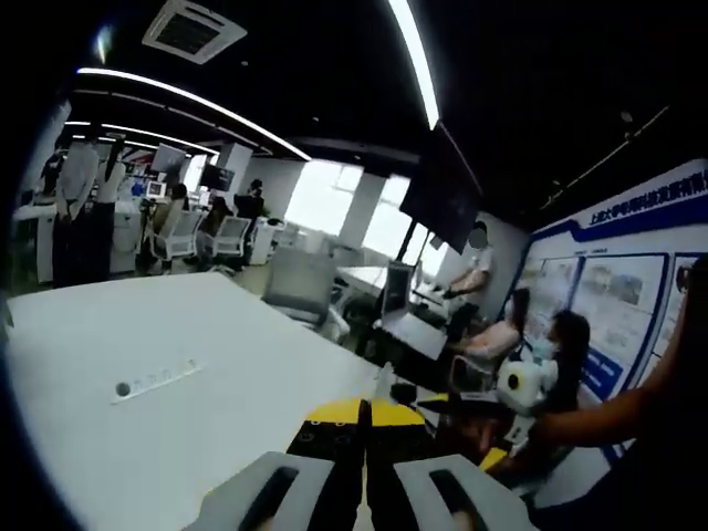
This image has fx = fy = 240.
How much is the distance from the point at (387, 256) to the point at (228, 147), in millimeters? about 5027mm
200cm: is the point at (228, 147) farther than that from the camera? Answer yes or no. yes
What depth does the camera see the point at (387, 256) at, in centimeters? about 474.8cm
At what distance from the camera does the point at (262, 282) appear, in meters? about 3.294m
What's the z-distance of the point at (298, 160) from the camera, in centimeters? about 516.1cm
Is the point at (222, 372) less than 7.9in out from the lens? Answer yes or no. no
